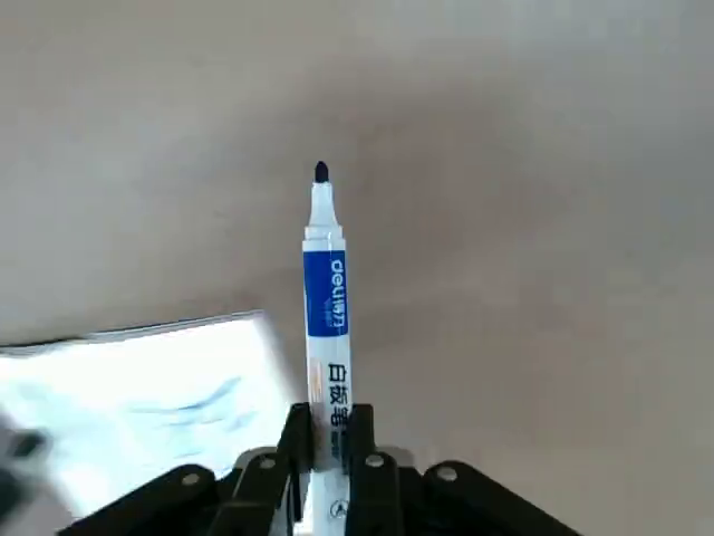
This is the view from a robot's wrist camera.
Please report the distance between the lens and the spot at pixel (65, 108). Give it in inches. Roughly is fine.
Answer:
10 in
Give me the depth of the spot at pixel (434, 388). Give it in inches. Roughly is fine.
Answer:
11 in
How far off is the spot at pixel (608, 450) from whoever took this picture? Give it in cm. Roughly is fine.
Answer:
27 cm
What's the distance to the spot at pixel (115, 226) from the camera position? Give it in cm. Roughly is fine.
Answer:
27 cm
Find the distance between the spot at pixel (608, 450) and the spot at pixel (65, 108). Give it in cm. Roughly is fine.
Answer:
39 cm
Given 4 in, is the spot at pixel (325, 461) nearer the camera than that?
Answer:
no
